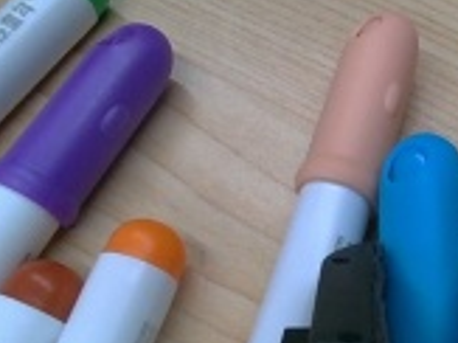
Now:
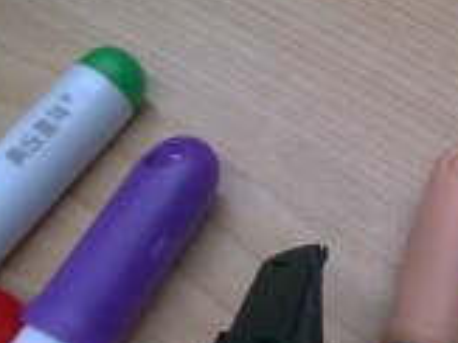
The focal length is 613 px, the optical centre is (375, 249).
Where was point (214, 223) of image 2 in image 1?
[171, 108]
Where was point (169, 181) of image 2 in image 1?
[122, 58]
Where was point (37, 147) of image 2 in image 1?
[4, 38]
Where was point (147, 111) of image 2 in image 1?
[111, 18]
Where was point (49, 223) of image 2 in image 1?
[22, 116]
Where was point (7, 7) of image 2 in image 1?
out of view
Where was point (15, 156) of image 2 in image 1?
out of view
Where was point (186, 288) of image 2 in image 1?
[145, 165]
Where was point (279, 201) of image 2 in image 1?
[233, 87]
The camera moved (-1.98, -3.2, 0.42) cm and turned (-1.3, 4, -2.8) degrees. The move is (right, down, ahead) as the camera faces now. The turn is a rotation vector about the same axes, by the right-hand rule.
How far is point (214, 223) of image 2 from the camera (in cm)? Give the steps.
In image 1: (171, 108)
Lens distortion: small
With the camera's turn undone = (171, 108) rotated by (1.3, -4, 2.8) degrees = (129, 78)
Disparity in y = 78 − 223 = -145 px
Pixels from centre = 78 − 249 = -171 px
Depth = (focal length × move down − pixels from centre × move ahead) ÷ disparity = (613 × (-3.2) − (-171) × 0.42) ÷ (-145) = (-1961.6 − (-71.82)) ÷ (-145) = -1889.78 ÷ (-145) = 13.0 cm
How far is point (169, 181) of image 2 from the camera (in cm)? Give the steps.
In image 1: (122, 58)
Lens distortion: small
With the camera's turn undone = (122, 58) rotated by (1.3, -4, 2.8) degrees = (79, 23)
Disparity in y = 23 − 181 = -158 px
Pixels from centre = 23 − 249 = -226 px
Depth = (focal length × move down − pixels from centre × move ahead) ÷ disparity = (613 × (-3.2) − (-226) × 0.42) ÷ (-158) = (-1961.6 − (-94.92)) ÷ (-158) = -1866.68 ÷ (-158) = 11.8 cm
